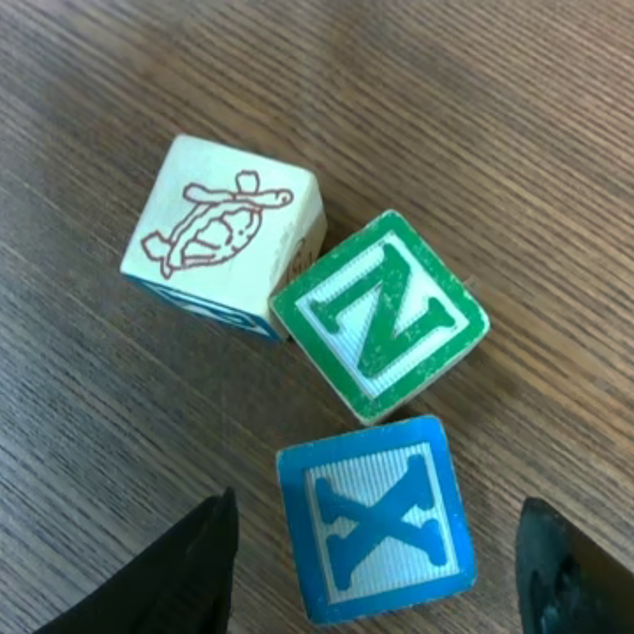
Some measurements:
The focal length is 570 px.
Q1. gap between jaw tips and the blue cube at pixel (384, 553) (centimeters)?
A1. 0.5 cm.

